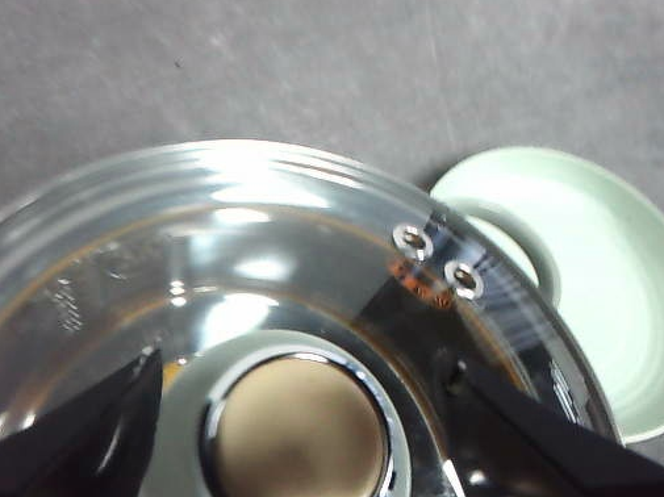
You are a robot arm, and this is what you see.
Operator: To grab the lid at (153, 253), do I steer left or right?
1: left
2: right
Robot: 1: left
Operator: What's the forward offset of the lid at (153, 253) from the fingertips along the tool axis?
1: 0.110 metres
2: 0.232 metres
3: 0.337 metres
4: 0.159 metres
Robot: 1: 0.110 metres
